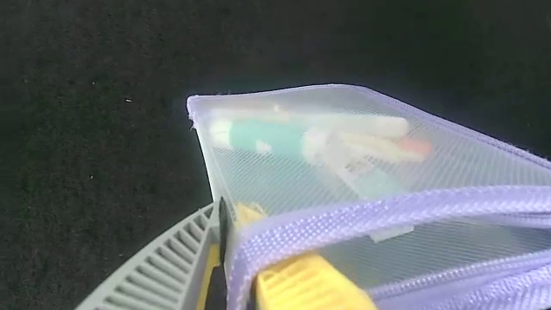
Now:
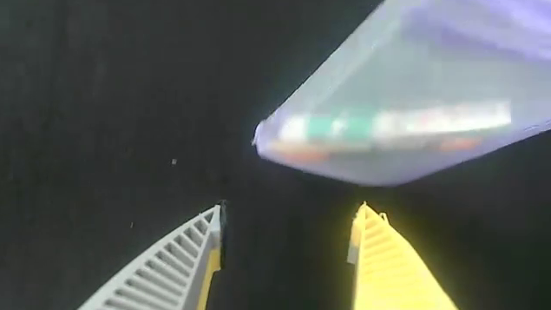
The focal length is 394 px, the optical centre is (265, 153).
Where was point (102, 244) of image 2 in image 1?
[59, 206]
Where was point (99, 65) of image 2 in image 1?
[22, 5]
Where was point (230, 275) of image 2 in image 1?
hidden
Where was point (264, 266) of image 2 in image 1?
hidden
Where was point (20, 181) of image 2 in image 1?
out of view
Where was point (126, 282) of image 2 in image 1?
on the gripper
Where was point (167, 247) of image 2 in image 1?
on the gripper
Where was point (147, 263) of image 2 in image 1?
on the gripper
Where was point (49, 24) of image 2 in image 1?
out of view
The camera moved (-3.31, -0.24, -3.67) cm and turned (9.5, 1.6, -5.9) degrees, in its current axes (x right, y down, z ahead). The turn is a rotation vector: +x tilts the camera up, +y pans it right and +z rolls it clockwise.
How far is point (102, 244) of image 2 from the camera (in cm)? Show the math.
Match in image 1: (59, 206)
Lens distortion: small
Without the rotation = (59, 206) rotated by (-9.5, -1.6, 5.9) degrees = (30, 252)
Parallax in x = 30 - 102 = -72 px
Pixels from centre = 30 - 265 = -235 px
Depth = (focal length * move right - pixels from centre * move ahead) / parallax = (394 * (-3.31) - (-235) * (-3.67)) / (-72) = (-1304.14 - 862.45) / (-72) = -2166.59 / (-72) = 30.1 cm
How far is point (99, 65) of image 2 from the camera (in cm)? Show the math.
Match in image 1: (22, 5)
Lens distortion: small
Without the rotation = (22, 5) rotated by (-9.5, -1.6, 5.9) degrees = (32, 50)
Parallax in x = 32 - 99 = -67 px
Pixels from centre = 32 - 265 = -233 px
Depth = (focal length * move right - pixels from centre * move ahead) / parallax = (394 * (-3.31) - (-233) * (-3.67)) / (-67) = (-1304.14 - 855.11) / (-67) = -2159.25 / (-67) = 32.2 cm
